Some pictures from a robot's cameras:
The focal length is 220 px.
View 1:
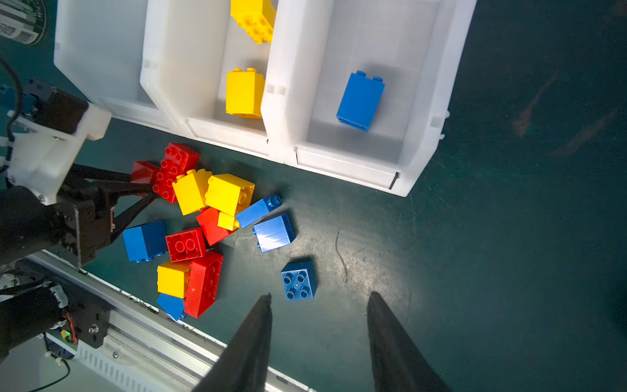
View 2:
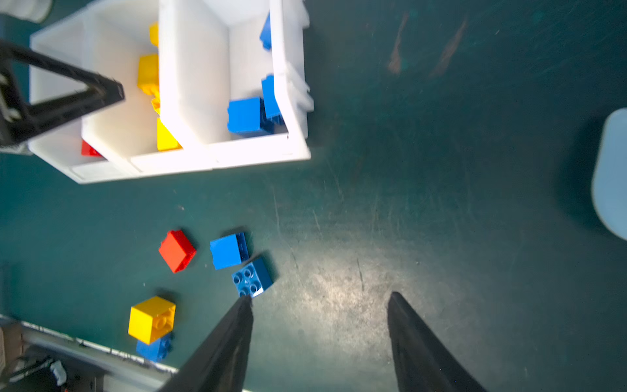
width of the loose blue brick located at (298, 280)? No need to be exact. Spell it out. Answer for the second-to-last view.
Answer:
four centimetres
